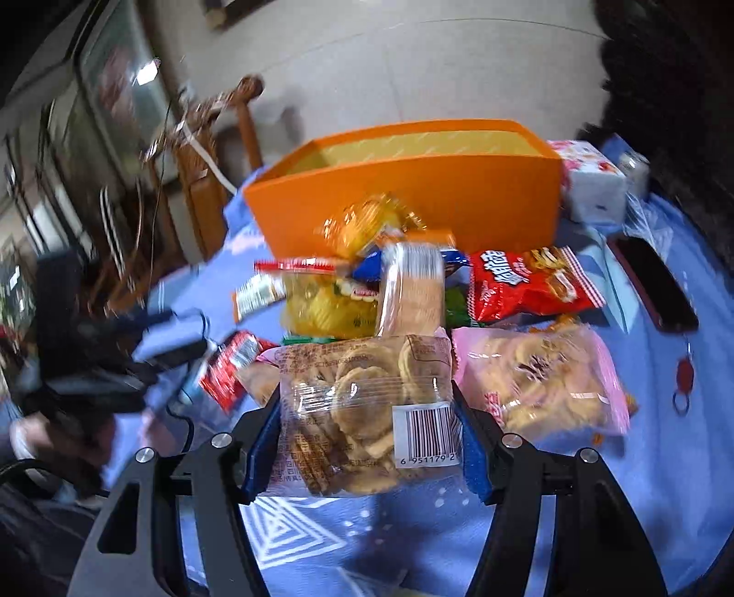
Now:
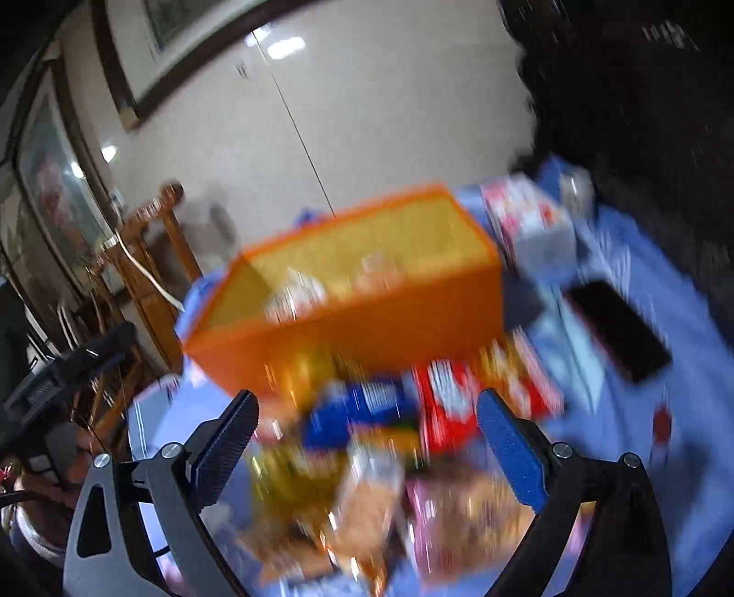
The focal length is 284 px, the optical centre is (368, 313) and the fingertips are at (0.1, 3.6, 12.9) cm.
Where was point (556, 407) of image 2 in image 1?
[598, 307]
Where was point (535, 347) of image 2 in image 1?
[580, 263]
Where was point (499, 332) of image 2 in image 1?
[550, 244]
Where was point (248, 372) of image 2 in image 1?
[304, 223]
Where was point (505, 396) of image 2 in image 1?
[553, 283]
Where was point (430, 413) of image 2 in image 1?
[480, 285]
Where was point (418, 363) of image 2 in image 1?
[472, 250]
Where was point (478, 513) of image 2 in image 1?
[527, 365]
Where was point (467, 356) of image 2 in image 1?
[520, 252]
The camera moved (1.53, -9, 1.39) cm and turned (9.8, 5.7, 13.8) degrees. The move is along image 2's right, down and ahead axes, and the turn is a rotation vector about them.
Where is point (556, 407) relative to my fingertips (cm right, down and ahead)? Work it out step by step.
Match in image 1: (598, 307)
Lens distortion: too large to triangulate
Estimated depth: about 17.7 cm
Right of the camera: about 14.7 cm
Down from the camera: about 7.3 cm
From the fingertips = (right, down, depth) - fingertips = (14.7, 7.3, 17.7) - (0.1, 3.6, 12.9) = (14.6, 3.7, 4.8) cm
Between the fingers? no
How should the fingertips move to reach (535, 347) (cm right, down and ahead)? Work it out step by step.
Match in image 1: (580, 263)
Lens distortion: too large to triangulate
Estimated depth: about 24.9 cm
Right of the camera: about 16.8 cm
Down from the camera: about 3.4 cm
From the fingertips = (right, down, depth) - fingertips = (16.8, 3.4, 24.9) - (0.1, 3.6, 12.9) = (16.7, -0.2, 12.0) cm
Between the fingers? no
